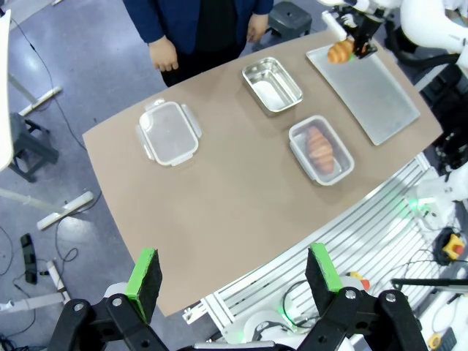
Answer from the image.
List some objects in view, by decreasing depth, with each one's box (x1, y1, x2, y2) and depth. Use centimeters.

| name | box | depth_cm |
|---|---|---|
| gray stool | [252, 1, 312, 51] | 151.5 |
| black power strip | [20, 233, 37, 284] | 141.3 |
| gray stool | [9, 113, 58, 182] | 129.5 |
| silver tray | [306, 46, 420, 146] | 82.6 |
| metal container | [242, 57, 303, 116] | 82.0 |
| clear plastic container | [137, 100, 202, 166] | 75.0 |
| clear plastic container | [289, 116, 355, 186] | 72.0 |

